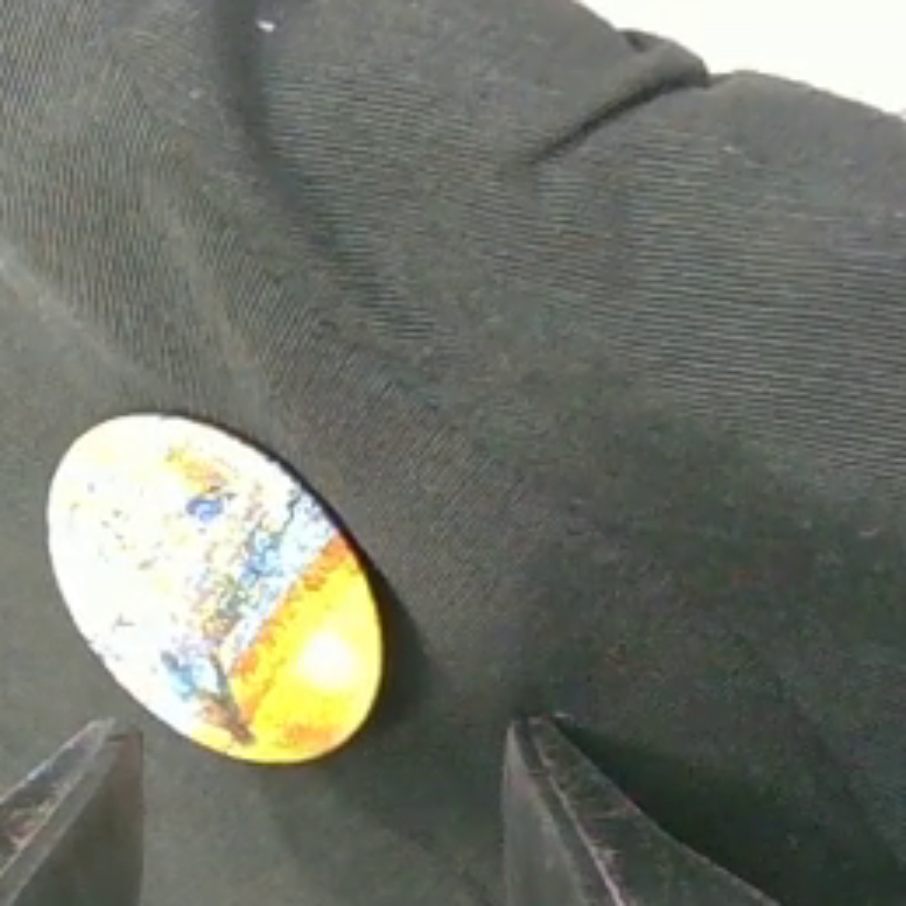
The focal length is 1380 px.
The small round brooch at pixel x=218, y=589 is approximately 1.8 in in width.
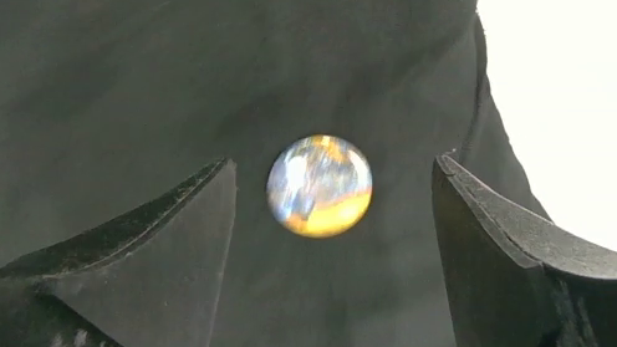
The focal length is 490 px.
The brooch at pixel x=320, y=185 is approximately 1.9 in in width.
